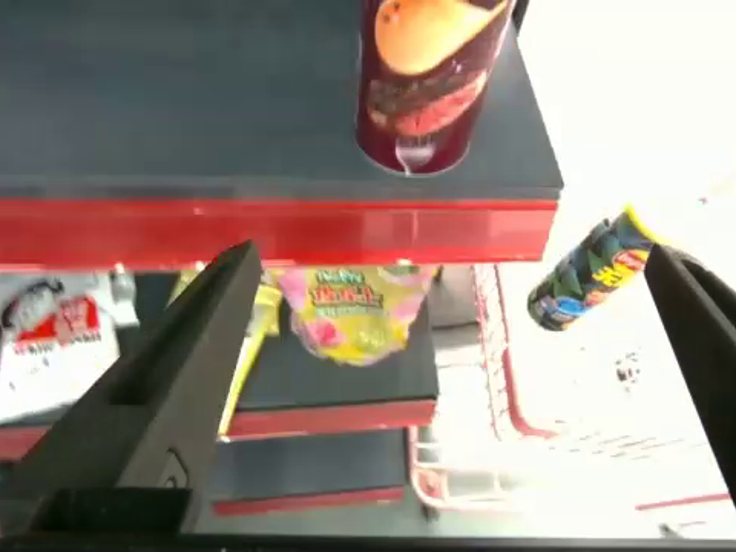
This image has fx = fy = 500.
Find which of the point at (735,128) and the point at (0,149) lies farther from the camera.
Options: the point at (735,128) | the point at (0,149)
the point at (735,128)
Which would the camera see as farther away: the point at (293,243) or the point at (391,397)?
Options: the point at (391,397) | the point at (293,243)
the point at (391,397)
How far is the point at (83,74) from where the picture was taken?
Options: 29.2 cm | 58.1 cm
29.2 cm
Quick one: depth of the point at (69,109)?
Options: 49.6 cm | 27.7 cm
27.7 cm
